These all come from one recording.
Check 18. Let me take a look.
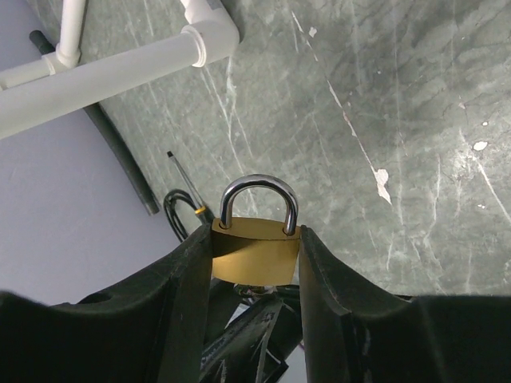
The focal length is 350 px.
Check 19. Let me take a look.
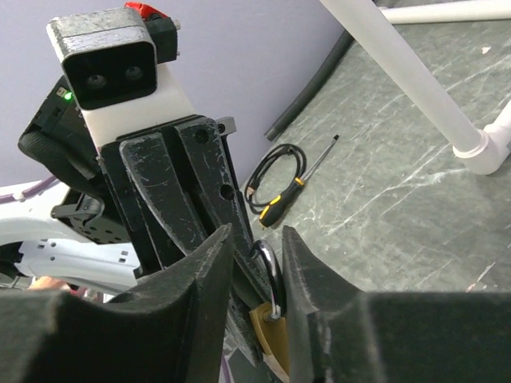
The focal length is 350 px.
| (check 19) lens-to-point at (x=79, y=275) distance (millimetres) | 460 |
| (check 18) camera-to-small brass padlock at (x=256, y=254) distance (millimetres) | 146 |
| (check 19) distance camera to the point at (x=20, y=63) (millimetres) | 582 |
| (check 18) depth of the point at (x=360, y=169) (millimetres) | 292 |
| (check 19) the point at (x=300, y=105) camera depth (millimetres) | 707 |
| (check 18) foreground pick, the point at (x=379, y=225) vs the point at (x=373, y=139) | point at (x=373, y=139) |
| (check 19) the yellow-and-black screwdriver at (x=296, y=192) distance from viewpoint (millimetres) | 592 |
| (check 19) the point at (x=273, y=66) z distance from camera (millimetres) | 704 |
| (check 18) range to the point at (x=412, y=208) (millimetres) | 276 |
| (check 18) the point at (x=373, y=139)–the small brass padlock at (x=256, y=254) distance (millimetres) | 168 |
